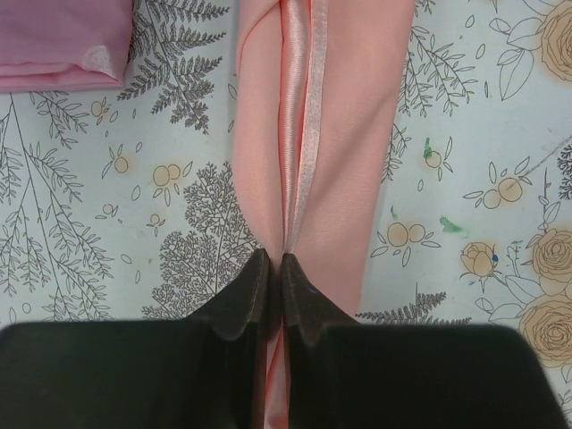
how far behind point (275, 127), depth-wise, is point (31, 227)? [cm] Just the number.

6.2

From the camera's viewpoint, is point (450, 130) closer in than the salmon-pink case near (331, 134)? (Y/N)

N

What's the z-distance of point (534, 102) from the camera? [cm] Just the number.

17.3

